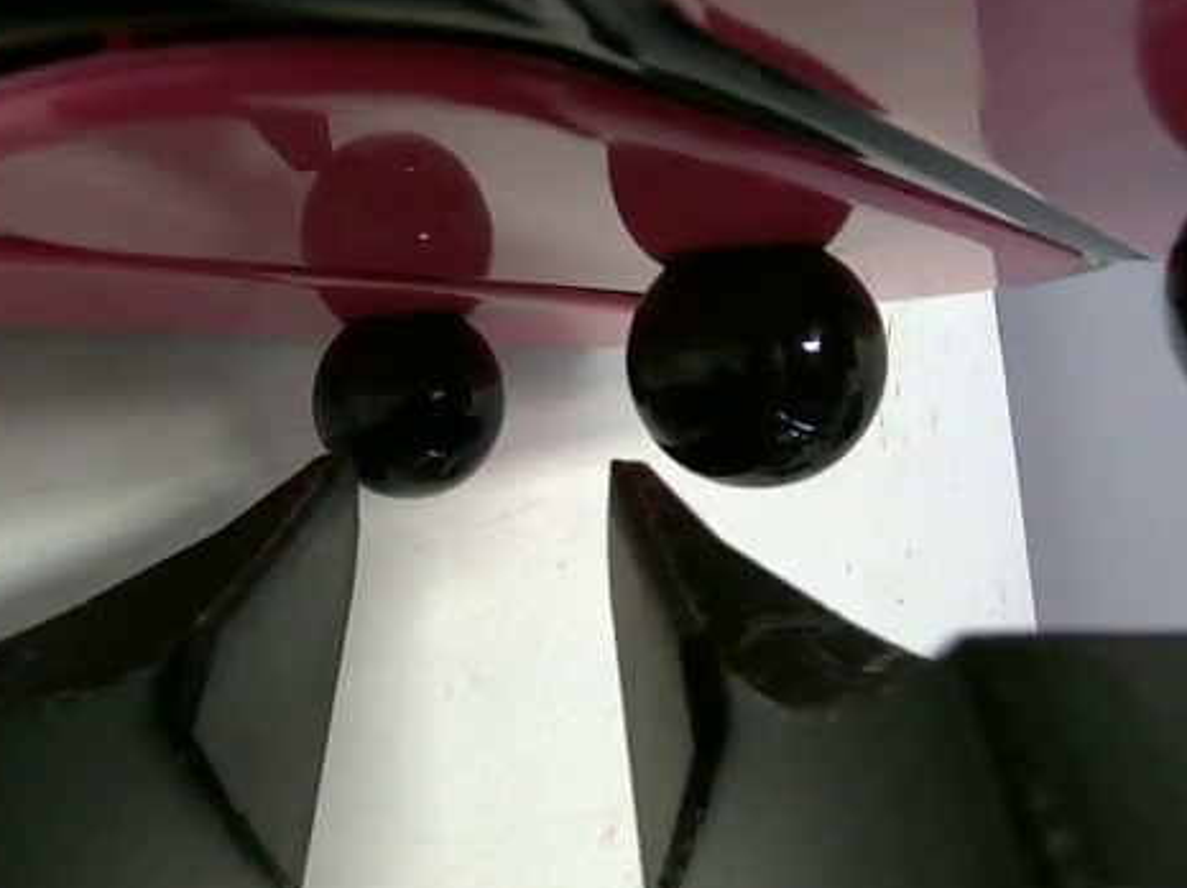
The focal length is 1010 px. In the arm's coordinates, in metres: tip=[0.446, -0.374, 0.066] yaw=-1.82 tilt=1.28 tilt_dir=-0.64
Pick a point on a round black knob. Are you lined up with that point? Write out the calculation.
Round black knob: at (754, 343)
Where the gripper would land if it went straight down: (480, 477)
Error right in the picture ~ -0.013 m (measured in the arm's xy plane; from this camera angle, the point appears right of the landing spot)
Error up in the picture ~ 0.011 m
Picture right, in the arm's axes = (cos(yaw), sin(yaw)) = (cos(-1.82), sin(-1.82)) = (-0.247, -0.969)
Picture up, in the arm's axes = (-sin(yaw), cos(yaw)) = (0.969, -0.247)
Move = error right * picture right + error up * picture up = -0.013 * (-0.247, -0.969) + 0.011 * (0.969, -0.247) = (0.014, 0.010) m
Target = tip + move = (0.446, -0.374) + (0.014, 0.010) = (0.460, -0.364) m
Distance to move = sqrt(0.014**2 + 0.010**2) = 0.017 m
Lined up (within 0.02 m)? 0.017 < 0.02, so yes
